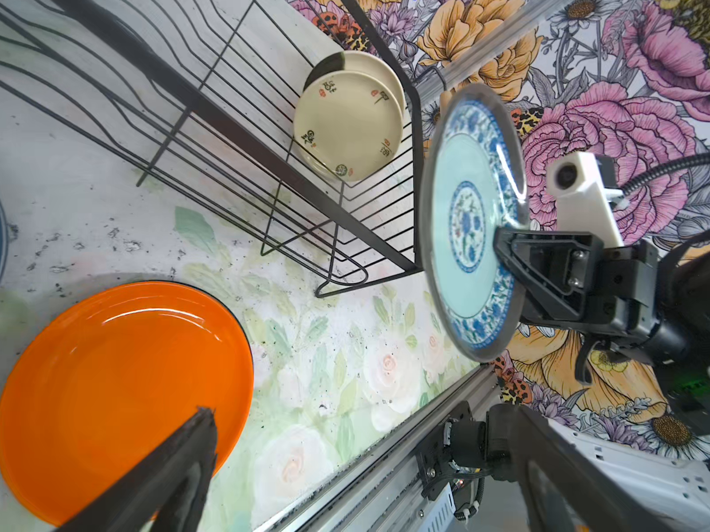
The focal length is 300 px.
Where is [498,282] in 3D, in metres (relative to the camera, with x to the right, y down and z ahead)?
(0.106, 0.011, 0.217)

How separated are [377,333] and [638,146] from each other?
633mm

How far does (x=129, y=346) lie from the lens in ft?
0.761

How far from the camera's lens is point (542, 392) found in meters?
0.703

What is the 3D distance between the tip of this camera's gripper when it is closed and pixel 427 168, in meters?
0.119

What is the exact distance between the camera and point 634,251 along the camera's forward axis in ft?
0.695

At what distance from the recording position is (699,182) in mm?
523

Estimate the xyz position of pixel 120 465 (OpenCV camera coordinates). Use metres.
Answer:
(-0.157, 0.126, 0.211)

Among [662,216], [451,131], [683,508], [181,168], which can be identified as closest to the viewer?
[451,131]

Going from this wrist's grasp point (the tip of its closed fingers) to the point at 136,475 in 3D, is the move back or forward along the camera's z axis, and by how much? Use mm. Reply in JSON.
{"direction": "back", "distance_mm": 26}

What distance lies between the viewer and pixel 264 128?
409 millimetres

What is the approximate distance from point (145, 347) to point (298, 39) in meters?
0.538

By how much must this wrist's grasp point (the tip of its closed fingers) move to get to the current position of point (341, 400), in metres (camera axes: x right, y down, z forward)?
(-0.019, 0.108, 0.283)

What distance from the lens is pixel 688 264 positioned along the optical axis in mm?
230

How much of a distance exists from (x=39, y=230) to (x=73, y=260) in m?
0.027

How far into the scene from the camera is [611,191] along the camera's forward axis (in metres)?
0.250

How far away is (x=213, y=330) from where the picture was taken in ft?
0.901

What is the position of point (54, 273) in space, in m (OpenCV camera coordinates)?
(-0.213, 0.005, 0.220)

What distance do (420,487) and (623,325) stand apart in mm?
369

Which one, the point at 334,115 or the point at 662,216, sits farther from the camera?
the point at 662,216

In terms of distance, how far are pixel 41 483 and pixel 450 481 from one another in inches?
19.28

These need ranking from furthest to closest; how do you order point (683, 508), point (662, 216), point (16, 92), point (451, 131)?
point (662, 216)
point (683, 508)
point (16, 92)
point (451, 131)

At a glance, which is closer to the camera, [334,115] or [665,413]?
[334,115]

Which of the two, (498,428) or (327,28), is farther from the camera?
(327,28)

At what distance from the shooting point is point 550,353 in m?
0.688

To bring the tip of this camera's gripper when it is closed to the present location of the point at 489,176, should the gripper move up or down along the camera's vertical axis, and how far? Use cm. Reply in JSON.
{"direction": "up", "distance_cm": 10.7}

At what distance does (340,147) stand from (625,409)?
0.747 m
